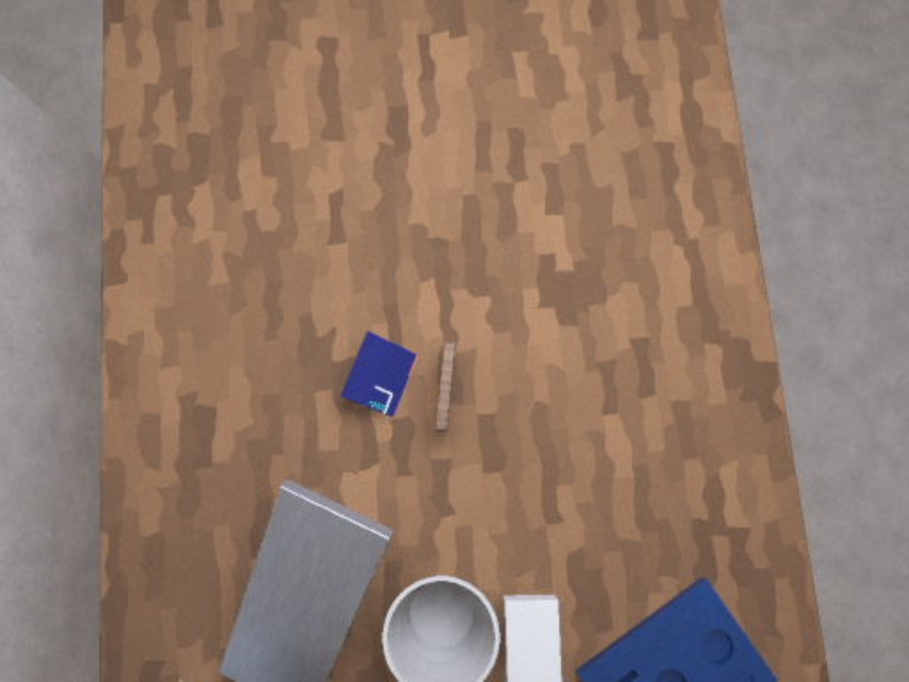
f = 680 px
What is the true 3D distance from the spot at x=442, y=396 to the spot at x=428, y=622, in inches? 6.9 inches
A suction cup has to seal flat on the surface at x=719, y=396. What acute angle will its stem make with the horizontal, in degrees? 90°
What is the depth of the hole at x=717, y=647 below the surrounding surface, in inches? 0.3 inches
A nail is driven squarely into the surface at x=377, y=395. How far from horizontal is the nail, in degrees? 51°
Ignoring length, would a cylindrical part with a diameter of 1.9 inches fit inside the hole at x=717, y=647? no
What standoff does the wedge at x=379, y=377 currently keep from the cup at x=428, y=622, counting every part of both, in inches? 5.0 inches
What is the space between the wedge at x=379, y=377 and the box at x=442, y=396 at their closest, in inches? 0.8 inches
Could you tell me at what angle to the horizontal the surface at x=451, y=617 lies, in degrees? 0°
